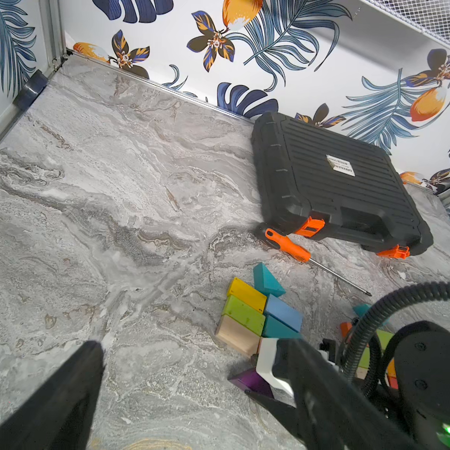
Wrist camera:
How much do I need to move up or down, in my own frame, to center the gripper on the purple block @ (x=246, y=380) in cm? Format: JSON Positive means up.

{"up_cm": -24}

Looking at the image, how far left or right of the fingertips is the plain wooden block @ (x=231, y=332) in cm? Format: JSON Positive means left.

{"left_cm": -5}

fingertips to the yellow block @ (x=241, y=289) under 70 centimeters? Format: JSON

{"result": true}

how much to nudge the hand left or right for the purple block @ (x=246, y=380)
Measure in cm. Format: JSON Count left as positive.

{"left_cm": -6}

Estimate depth: the purple block @ (x=246, y=380). Measure in cm. Format: JSON

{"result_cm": 33}

